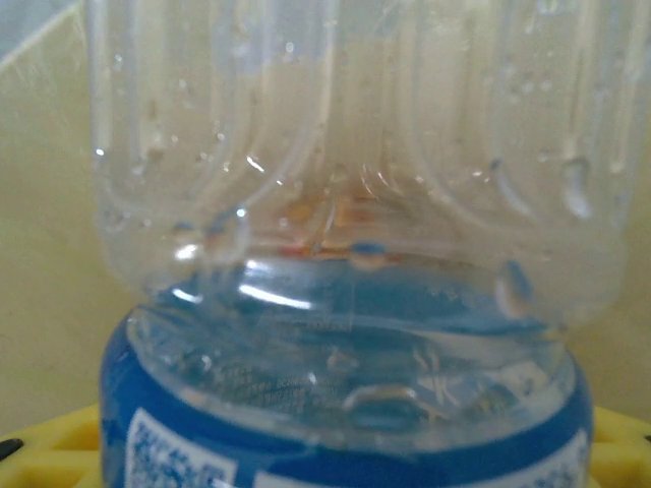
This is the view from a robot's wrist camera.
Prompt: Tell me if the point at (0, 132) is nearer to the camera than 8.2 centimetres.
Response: Nope

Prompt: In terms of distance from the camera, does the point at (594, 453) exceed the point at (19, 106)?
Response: Nope

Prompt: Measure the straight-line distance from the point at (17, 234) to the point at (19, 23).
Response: Around 6.8 centimetres

